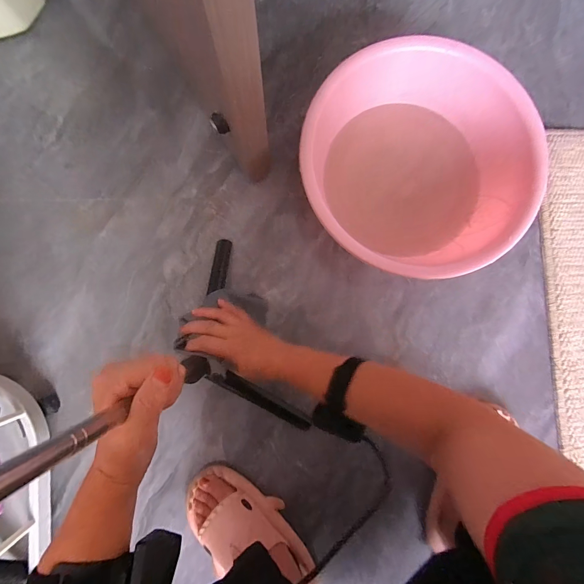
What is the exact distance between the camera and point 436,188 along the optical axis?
0.604 metres

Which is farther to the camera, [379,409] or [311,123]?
[311,123]

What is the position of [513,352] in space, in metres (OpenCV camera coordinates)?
(0.400, 0.110, 0.580)

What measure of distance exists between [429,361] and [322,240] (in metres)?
0.286

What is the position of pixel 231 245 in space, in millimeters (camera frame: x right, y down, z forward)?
(-108, -83, 576)

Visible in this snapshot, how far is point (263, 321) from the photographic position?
0.597 meters

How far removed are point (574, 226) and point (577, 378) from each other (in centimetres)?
28.2

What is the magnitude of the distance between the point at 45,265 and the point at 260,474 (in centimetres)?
52.1

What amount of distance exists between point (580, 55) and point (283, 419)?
91.3cm

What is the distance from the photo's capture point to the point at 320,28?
2.060 feet

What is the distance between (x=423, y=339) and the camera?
1.884ft

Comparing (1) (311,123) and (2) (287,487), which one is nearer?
(1) (311,123)

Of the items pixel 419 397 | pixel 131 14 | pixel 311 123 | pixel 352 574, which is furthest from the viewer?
pixel 131 14

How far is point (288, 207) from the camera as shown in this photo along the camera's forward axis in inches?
23.06

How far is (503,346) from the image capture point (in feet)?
1.908

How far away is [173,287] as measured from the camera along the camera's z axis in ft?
1.858

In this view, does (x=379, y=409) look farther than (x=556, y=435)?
No

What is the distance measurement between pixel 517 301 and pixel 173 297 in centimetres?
62.5

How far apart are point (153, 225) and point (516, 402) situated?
72.5 centimetres

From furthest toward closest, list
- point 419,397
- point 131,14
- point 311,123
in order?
point 131,14
point 311,123
point 419,397

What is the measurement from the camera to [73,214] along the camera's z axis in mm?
576

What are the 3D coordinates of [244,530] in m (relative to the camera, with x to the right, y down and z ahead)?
(-0.072, 0.361, 0.486)

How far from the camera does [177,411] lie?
1.809 ft
